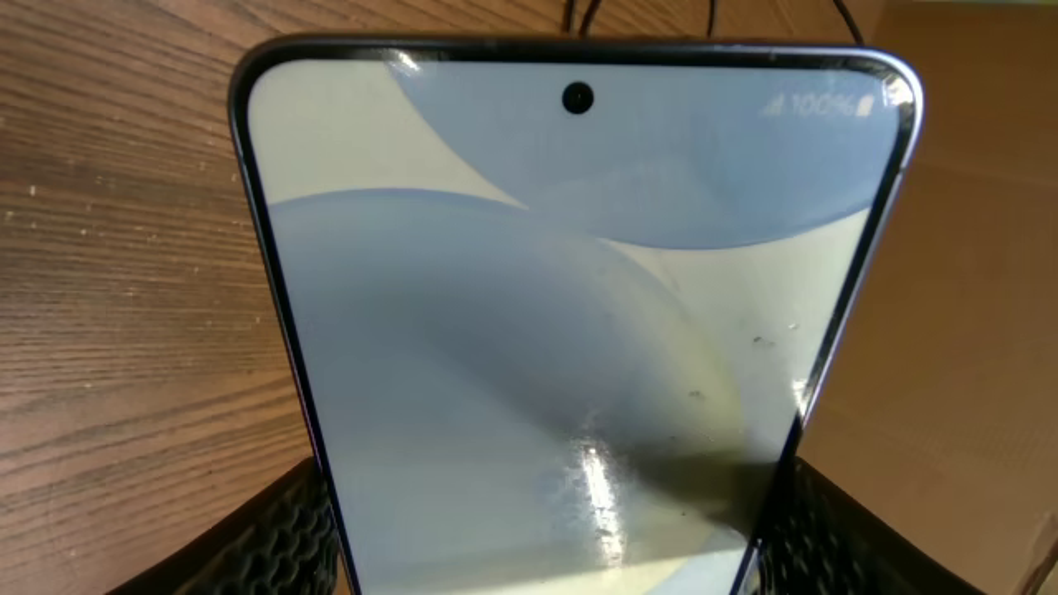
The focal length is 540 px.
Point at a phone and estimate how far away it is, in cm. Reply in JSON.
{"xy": [571, 217], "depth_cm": 6.4}
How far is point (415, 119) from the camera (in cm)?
5.9
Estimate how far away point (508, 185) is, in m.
0.062
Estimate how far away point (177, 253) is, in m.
0.222
